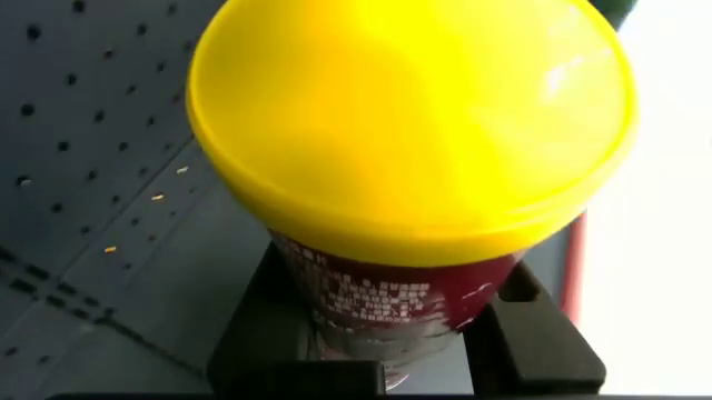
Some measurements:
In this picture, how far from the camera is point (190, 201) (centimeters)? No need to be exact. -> 30 centimeters
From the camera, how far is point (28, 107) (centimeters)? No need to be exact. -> 18 centimeters
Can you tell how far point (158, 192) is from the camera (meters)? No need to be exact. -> 0.27 meters
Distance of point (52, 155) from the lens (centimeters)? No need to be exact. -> 19 centimeters
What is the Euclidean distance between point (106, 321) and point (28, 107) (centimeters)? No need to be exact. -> 15 centimeters
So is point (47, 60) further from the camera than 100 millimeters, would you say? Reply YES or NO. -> YES
